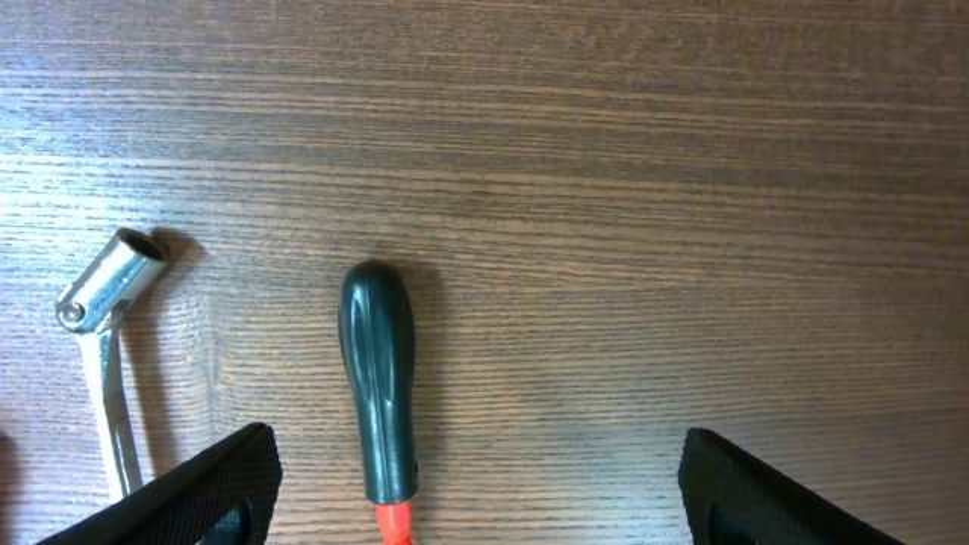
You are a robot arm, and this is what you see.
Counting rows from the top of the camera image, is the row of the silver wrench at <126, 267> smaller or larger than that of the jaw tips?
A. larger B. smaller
B
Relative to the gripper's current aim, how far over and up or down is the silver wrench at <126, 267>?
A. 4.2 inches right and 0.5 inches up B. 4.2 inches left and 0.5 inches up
B
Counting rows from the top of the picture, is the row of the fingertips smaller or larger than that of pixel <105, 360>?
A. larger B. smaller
A
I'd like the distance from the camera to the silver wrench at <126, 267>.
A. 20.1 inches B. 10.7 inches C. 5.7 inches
C
